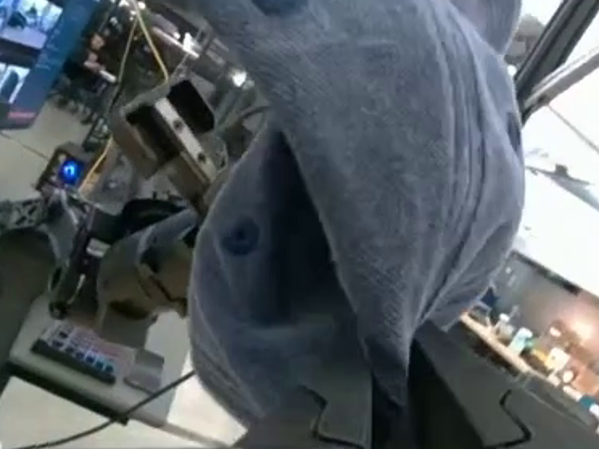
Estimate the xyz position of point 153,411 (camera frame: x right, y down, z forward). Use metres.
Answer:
(-0.280, 0.361, 1.010)

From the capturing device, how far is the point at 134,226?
0.380 metres

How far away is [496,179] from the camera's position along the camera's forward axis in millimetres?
100

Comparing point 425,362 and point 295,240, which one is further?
point 295,240

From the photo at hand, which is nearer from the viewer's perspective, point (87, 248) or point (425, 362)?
point (425, 362)

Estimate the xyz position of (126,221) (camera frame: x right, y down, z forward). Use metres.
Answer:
(-0.124, -0.002, 0.385)

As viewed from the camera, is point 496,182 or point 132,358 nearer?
point 496,182

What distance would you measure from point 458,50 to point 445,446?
0.226 ft

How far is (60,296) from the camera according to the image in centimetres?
38.1

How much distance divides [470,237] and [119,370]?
1.065 meters

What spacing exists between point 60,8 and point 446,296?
141.5 cm

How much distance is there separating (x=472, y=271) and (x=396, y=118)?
0.036 meters

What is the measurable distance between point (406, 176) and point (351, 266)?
18 mm

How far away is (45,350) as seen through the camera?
0.971 metres

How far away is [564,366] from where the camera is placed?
3975 millimetres

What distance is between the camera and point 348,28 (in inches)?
3.51

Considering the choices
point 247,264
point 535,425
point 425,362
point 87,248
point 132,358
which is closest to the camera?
point 535,425

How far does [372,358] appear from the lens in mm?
86

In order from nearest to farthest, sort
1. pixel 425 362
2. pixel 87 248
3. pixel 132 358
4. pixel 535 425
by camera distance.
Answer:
pixel 535 425 → pixel 425 362 → pixel 87 248 → pixel 132 358

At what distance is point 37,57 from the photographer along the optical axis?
1324 mm

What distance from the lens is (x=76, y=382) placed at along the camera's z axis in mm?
952

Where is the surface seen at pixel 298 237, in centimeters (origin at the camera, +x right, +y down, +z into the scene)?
(0.0, 0.3, 10.3)

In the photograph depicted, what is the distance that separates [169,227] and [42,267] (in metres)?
0.336
